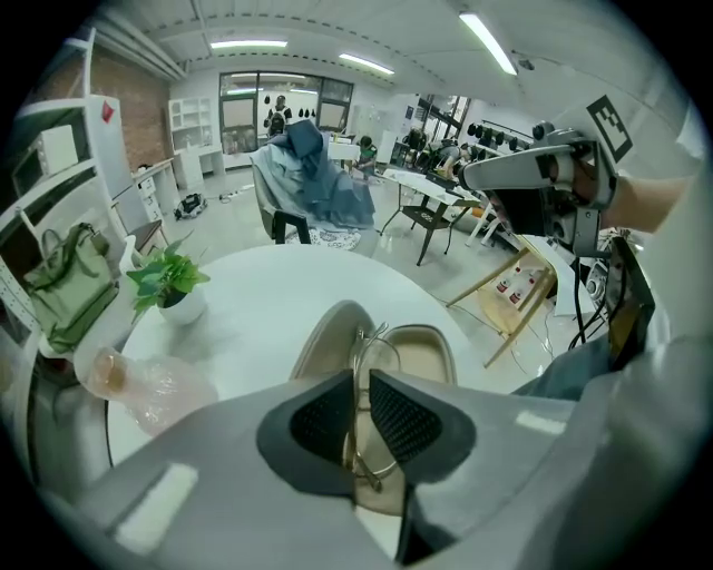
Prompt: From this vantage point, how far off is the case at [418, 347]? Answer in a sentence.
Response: The camera is 16.2 cm from the case at [418, 347].

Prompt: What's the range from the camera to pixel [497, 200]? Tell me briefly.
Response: About 13.5 cm.

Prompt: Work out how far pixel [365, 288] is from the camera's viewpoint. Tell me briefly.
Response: Around 24.6 cm.

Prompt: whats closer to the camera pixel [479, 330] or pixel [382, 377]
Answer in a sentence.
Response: Pixel [382, 377] is closest.

